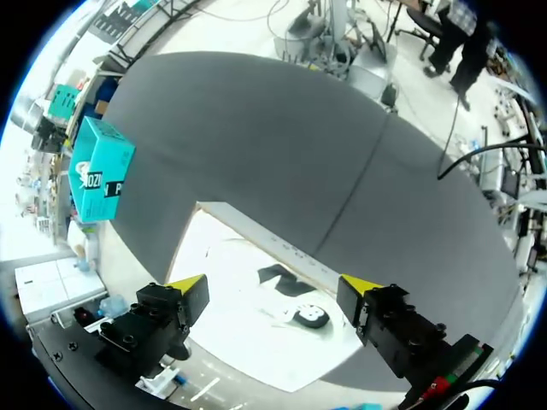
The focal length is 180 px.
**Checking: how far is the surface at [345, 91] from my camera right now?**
Measured from the camera, the surface at [345, 91] is 31.5 centimetres away.

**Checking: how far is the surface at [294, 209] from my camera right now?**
Measured from the camera, the surface at [294, 209] is 34.4 centimetres away.

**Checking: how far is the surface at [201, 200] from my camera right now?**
Measured from the camera, the surface at [201, 200] is 38.6 centimetres away.

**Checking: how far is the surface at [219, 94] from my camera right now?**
Measured from the camera, the surface at [219, 94] is 37.6 centimetres away.

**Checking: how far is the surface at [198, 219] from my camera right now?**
Measured from the camera, the surface at [198, 219] is 27.6 centimetres away.

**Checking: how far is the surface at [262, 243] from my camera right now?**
Measured from the camera, the surface at [262, 243] is 27.6 centimetres away.

